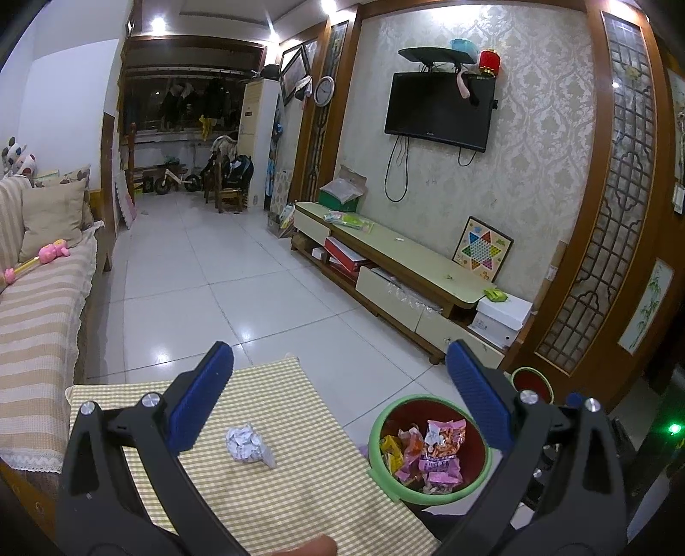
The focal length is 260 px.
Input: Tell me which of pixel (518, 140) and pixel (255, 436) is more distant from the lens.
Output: pixel (518, 140)
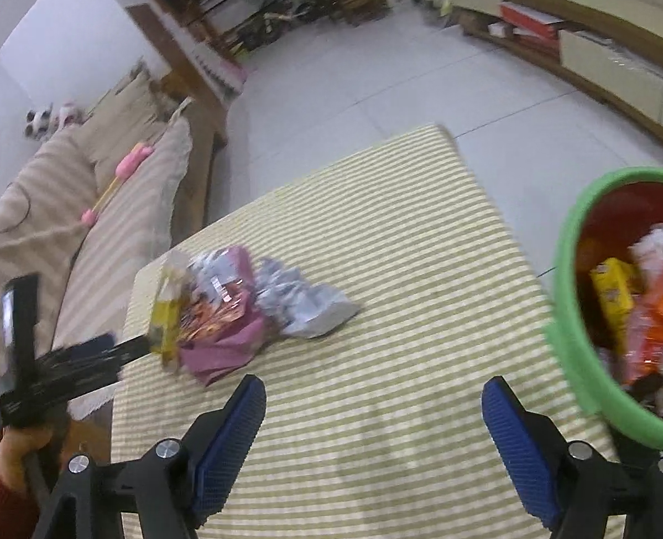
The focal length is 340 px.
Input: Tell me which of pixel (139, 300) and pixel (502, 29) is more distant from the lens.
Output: pixel (502, 29)
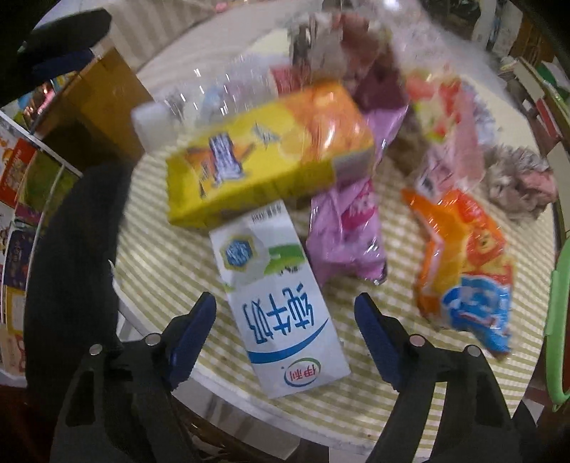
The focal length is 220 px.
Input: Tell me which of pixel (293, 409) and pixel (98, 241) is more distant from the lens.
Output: pixel (98, 241)
